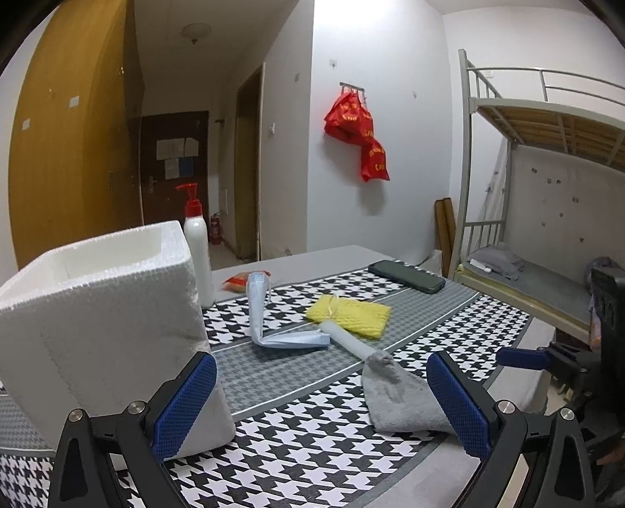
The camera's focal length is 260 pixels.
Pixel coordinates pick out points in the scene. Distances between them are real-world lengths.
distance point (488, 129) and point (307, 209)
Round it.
187 centimeters.

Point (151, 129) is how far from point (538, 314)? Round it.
451 centimeters.

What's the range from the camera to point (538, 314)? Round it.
90 centimeters.

